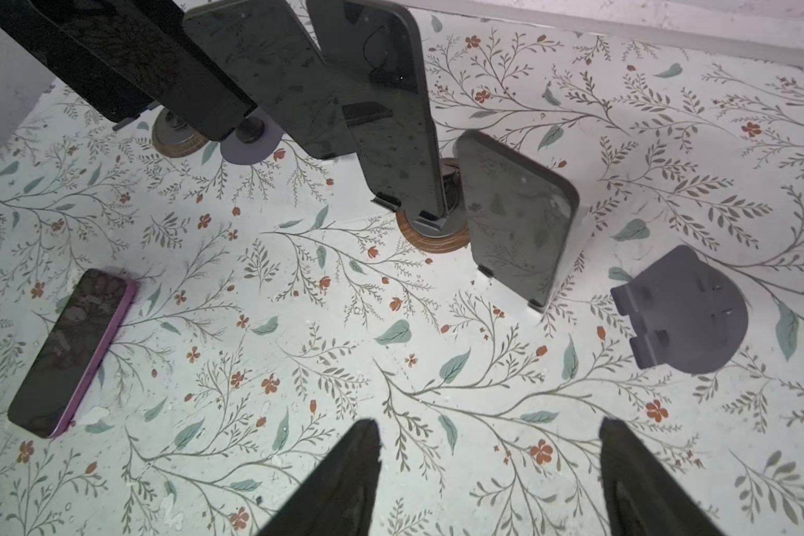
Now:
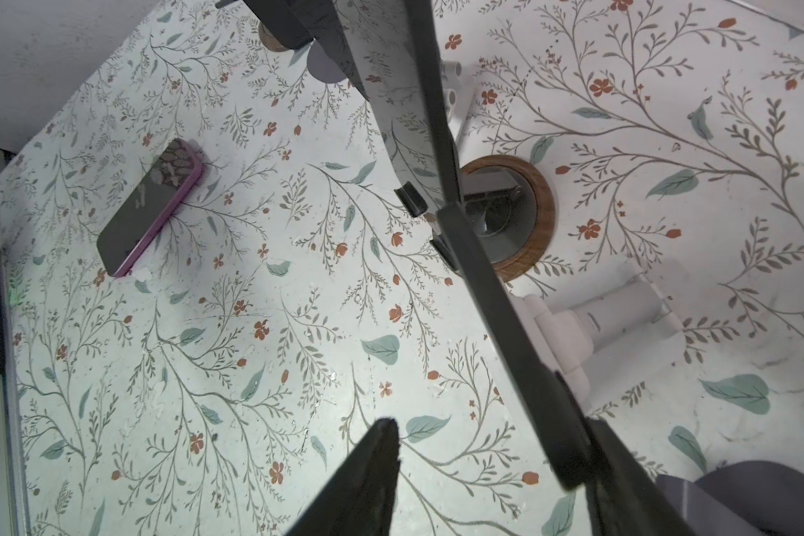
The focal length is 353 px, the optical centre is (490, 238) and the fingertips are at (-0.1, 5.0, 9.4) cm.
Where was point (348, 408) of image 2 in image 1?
[385, 392]
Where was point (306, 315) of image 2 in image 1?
[313, 348]
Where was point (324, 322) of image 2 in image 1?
[333, 344]
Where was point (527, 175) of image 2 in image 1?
[454, 165]
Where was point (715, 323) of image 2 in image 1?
[605, 202]
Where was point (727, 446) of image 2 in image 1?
[639, 263]
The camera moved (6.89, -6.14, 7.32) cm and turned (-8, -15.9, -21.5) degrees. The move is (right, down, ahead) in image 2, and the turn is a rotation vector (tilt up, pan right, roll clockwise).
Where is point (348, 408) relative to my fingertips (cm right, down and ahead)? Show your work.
Match in image 1: (385, 392)
Lens distortion: small
Corrected for the turn = (385, 392) rotated by (8, 15.9, 21.5) degrees = (451, 304)
Parallax in y = 304 − 408 = -104 px
Pixels from centre = 304 − 238 = 66 px
Depth = (focal length × move down − pixels from centre × move ahead) / parallax = (353 × (-6.14) − 66 × 7.32) / (-104) = (-2167.42 − 483.12) / (-104) = -2650.54 / (-104) = 25.5 cm
Right of the camera ≈ -10.3 cm
Down from the camera ≈ 11.5 cm
From the fingertips = (right, down, depth) − fingertips = (-10.3, 11.5, 25.5) − (-0.1, 5.0, 9.4) = (-10.2, 6.5, 16.1) cm
Between the fingers? no
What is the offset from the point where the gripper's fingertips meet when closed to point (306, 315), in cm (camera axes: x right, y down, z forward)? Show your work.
Match in image 1: (313, 348)
Lens distortion: small
Corrected for the turn = (313, 348) rotated by (8, 15.9, 21.5) degrees = (408, 242)
Parallax in x = 408 − 306 = 102 px
Pixels from centre = 408 − 490 = -82 px
Depth = (focal length × move right − pixels from centre × move ahead) / parallax = (353 × 6.89 − (-82) × 7.32) / 102 = (2432.17 − (-600.24)) / 102 = 3032.41 / 102 = 29.7 cm
Right of the camera ≈ -15.5 cm
Down from the camera ≈ 6.1 cm
From the fingertips = (right, down, depth) − fingertips = (-15.5, 6.1, 29.7) − (-0.1, 5.0, 9.4) = (-15.4, 1.1, 20.3) cm
Between the fingers? no
